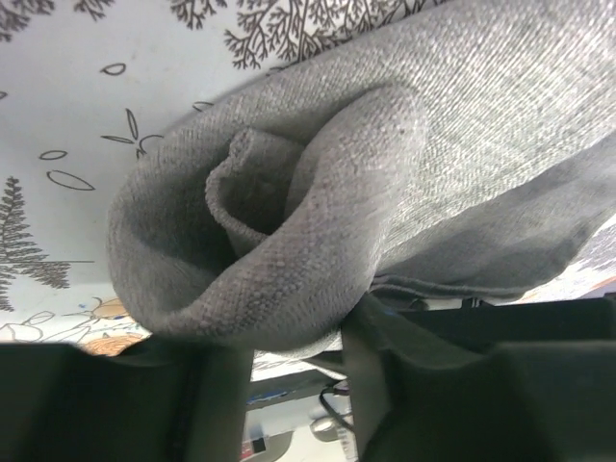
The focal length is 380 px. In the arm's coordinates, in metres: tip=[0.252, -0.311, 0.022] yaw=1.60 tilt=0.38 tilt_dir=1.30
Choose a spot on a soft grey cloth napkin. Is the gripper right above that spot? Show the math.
Soft grey cloth napkin: pixel (330, 183)
Where the gripper would land: (290, 265)
Gap right in the picture ≈ 0.001 m
Gap up in the picture ≈ 0.076 m
Picture right, in the arm's axes = (cos(yaw), sin(yaw)) = (cos(1.60), sin(1.60)) = (-0.029, 1.000)
Picture up, in the arm's axes = (-sin(yaw), cos(yaw)) = (-1.000, -0.029)
Move = gap right · picture right + gap up · picture up = 0.001 · (-0.029, 1.000) + 0.076 · (-1.000, -0.029) = (-0.076, -0.001) m
Target = tip + move = (0.252, -0.311) + (-0.076, -0.001) = (0.176, -0.312) m
Length of the move = √((-0.076)² + (-0.001)²) = 0.076 m
Lined up (within 0.02 m)? 0.076 ≥ 0.02, so no
